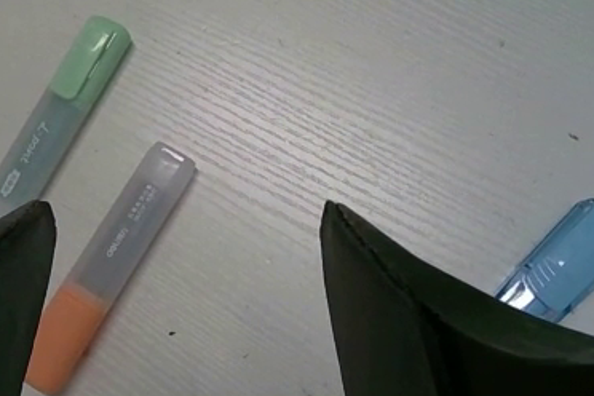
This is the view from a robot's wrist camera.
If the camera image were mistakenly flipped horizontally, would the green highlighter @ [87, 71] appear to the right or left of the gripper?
right
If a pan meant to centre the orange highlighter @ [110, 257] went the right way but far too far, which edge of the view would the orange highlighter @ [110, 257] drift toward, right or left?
right
